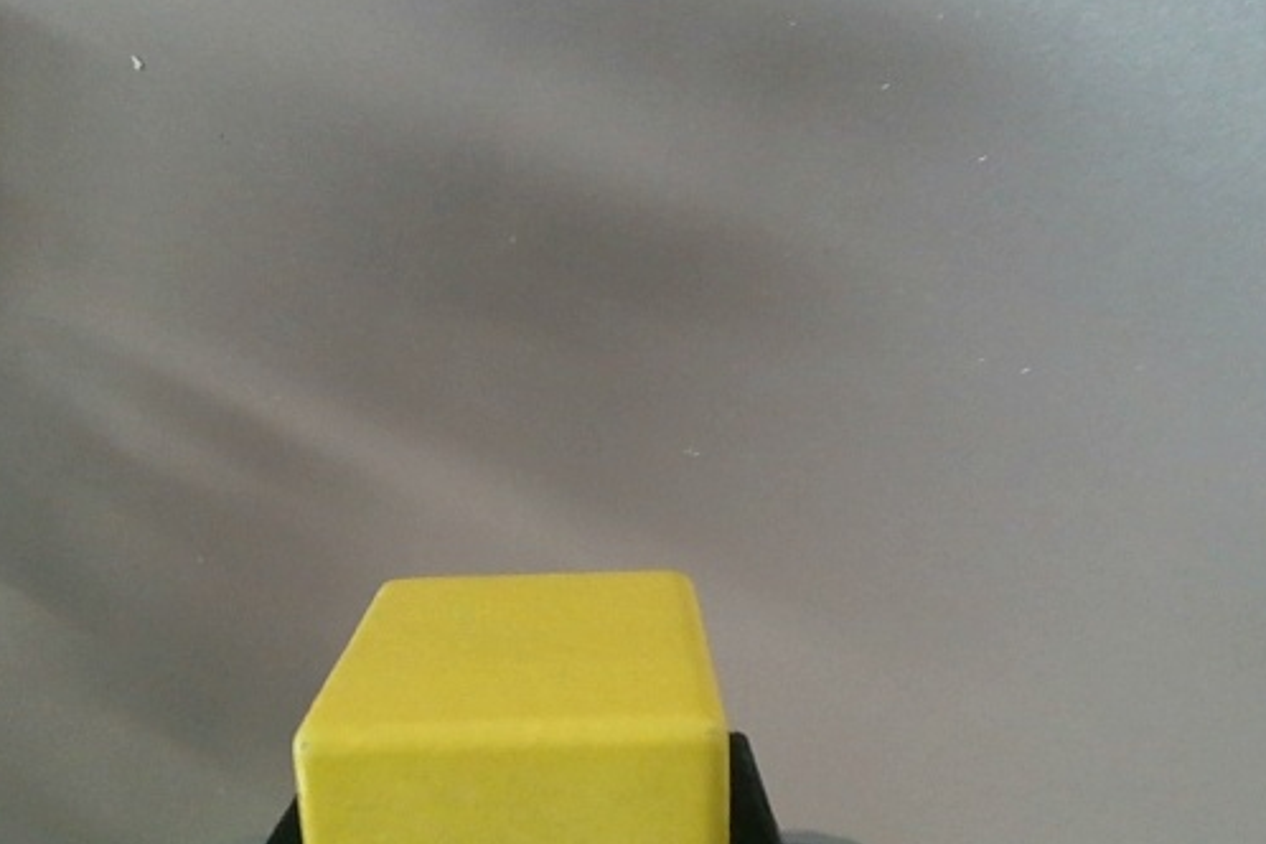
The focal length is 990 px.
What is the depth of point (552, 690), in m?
0.123
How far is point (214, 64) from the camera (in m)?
0.435
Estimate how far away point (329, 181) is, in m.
0.439
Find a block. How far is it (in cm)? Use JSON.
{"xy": [509, 748], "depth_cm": 11.5}
